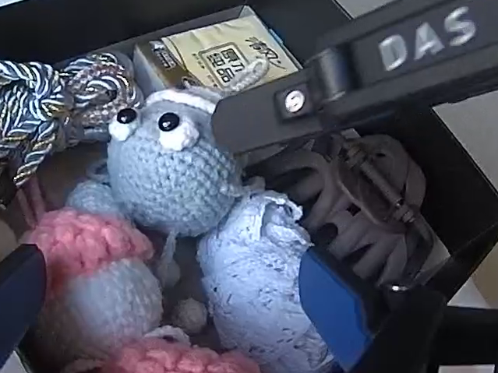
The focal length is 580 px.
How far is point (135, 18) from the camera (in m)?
0.257
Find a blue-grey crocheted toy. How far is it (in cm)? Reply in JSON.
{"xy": [167, 177], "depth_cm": 19.7}
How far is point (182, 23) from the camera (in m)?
0.282
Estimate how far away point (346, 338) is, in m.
0.107
